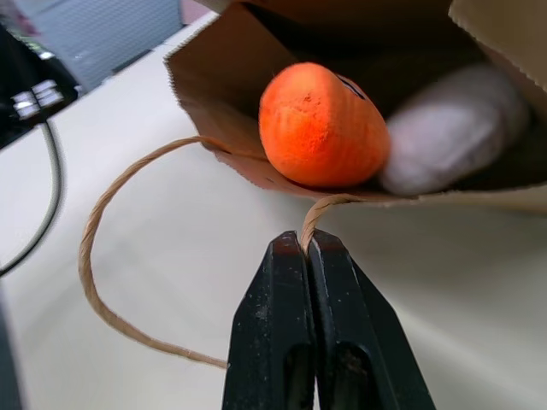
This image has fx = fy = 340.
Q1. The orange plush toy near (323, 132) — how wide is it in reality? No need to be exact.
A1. 7 cm

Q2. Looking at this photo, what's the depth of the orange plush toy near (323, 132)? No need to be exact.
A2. 14 cm

